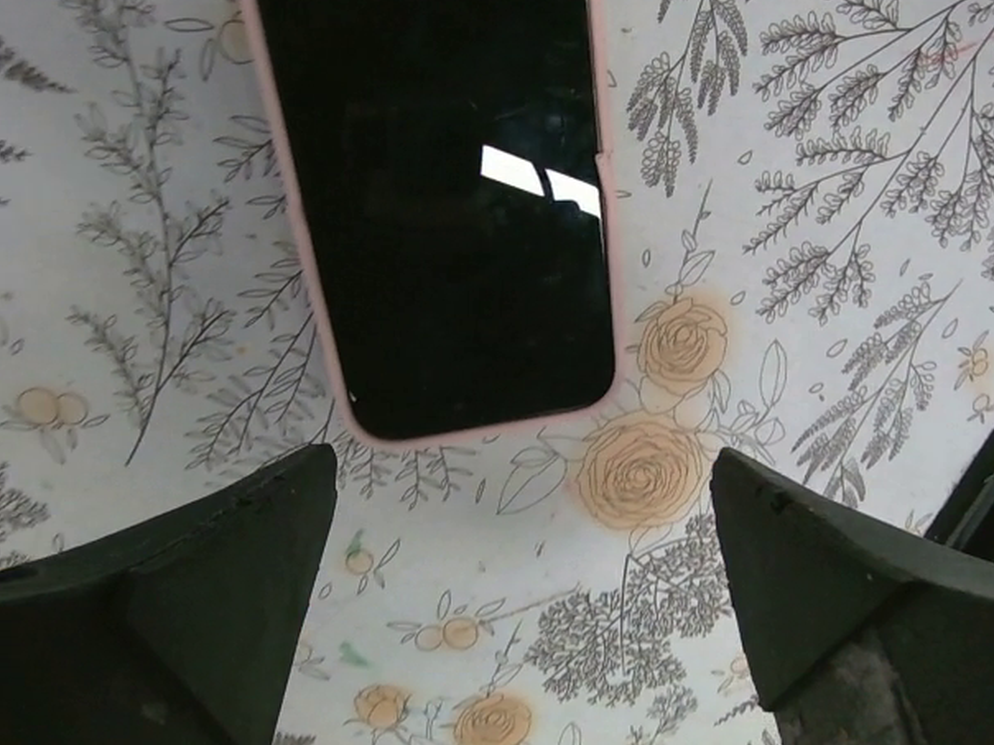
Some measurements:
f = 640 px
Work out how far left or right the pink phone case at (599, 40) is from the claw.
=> 1.8 cm right
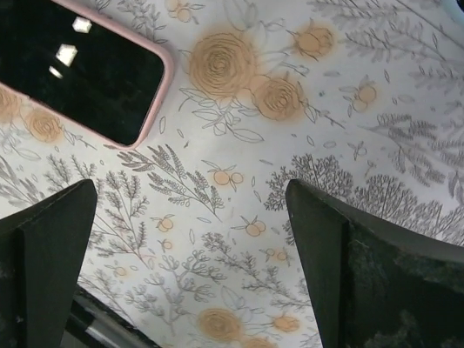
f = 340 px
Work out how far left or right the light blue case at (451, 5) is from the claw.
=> 13.5 cm right
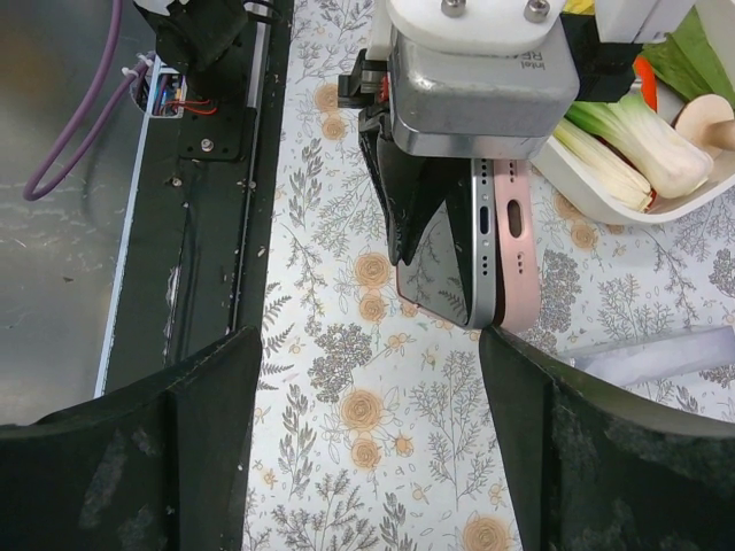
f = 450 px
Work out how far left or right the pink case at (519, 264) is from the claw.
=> 4.7 cm right
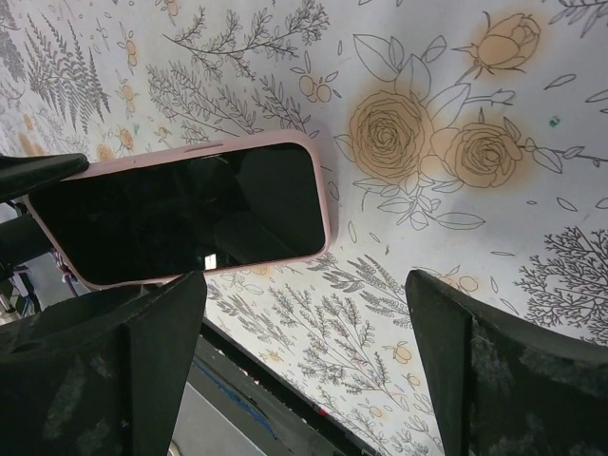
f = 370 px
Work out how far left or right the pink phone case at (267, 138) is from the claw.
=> 1.7 cm left
